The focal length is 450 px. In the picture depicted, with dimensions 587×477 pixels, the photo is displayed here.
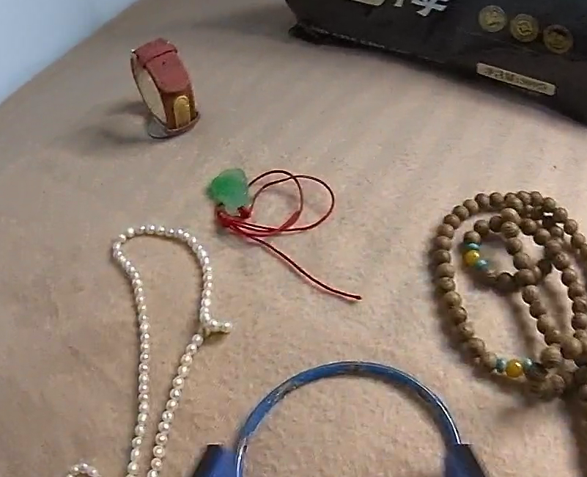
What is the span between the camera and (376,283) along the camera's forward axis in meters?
0.16

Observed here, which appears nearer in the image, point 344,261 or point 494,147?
point 344,261

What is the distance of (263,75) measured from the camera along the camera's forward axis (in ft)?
0.93

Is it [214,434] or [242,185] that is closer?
[214,434]

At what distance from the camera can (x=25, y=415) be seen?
0.491 feet

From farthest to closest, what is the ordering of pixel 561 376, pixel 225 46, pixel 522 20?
pixel 225 46 → pixel 522 20 → pixel 561 376

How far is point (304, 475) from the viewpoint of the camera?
0.12m

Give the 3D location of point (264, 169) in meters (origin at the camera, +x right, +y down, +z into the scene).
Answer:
(-0.014, -0.034, 0.216)

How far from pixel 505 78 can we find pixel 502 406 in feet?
0.63

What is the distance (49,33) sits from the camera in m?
0.40

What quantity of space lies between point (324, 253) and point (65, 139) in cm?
21.5

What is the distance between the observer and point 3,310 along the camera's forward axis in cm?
18.9

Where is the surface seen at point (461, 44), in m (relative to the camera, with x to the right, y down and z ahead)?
(0.093, -0.119, 0.237)

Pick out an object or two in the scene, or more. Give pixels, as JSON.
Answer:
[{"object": "blue bangle", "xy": [344, 473]}]

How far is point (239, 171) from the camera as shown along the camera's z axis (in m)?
0.21

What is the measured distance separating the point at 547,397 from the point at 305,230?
112 millimetres

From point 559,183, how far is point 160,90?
7.92 inches

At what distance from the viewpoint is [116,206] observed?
0.716 feet
